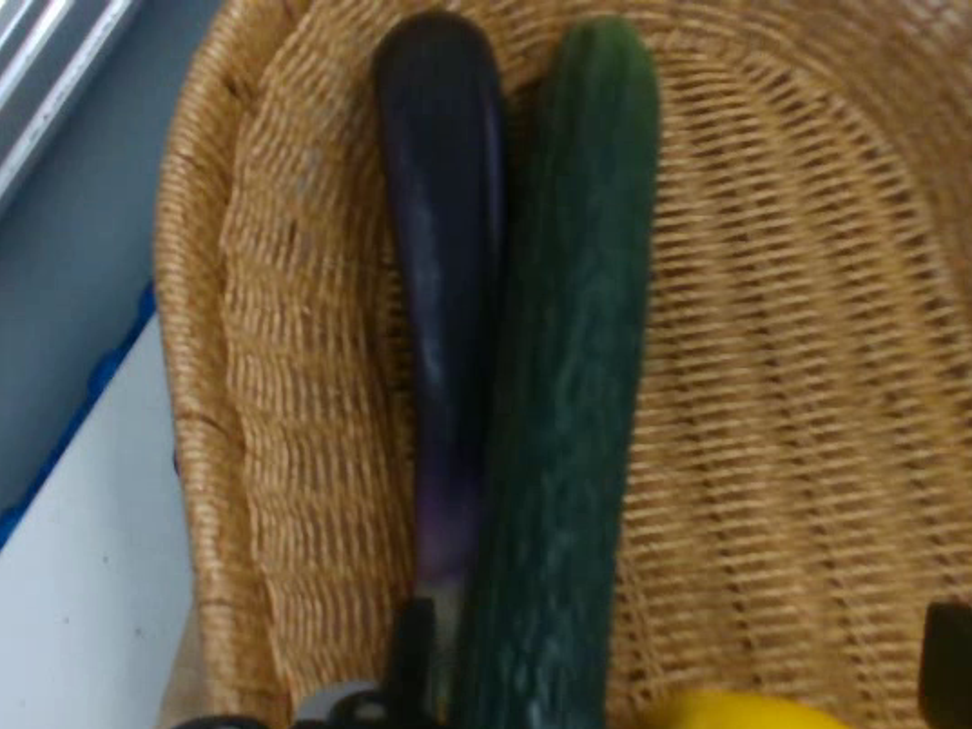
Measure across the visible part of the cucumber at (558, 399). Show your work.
Actual size ≈ 3.5 cm
Edge pixels: (496, 393), (635, 407)
Apparent size = sqrt((635 - 496)^2 + (407 - 393)^2) = 140 px
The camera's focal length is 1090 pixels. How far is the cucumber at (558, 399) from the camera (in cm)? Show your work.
Depth = focal length * actual size / apparent size = 1090 * 3.5 / 140 = 27.2 cm
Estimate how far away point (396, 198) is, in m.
0.310
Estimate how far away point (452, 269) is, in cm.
30.4
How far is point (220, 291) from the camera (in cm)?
29.2
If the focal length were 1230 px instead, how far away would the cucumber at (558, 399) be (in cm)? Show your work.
Depth = focal length * actual size / apparent size = 1230 * 3.5 / 140 = 30.8 cm
